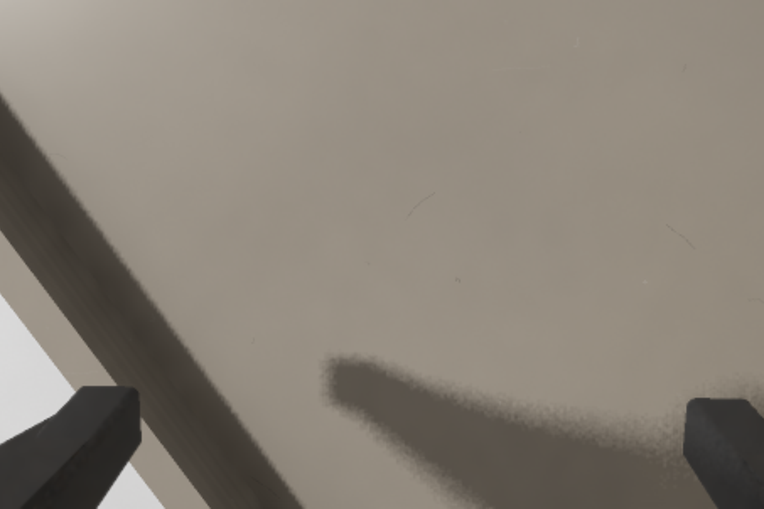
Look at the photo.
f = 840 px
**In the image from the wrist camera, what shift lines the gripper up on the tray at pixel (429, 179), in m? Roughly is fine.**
0.00 m right and 0.03 m up in the gripper's own frame.

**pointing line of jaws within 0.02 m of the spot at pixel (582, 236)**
nope

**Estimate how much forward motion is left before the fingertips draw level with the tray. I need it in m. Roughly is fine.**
0.05 m more.

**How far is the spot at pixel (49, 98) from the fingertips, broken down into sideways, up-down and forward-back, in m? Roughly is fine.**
0.07 m left, 0.04 m up and 0.05 m forward, relative to the hand.

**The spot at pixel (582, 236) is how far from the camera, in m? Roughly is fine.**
It's roughly 0.16 m from the lens.

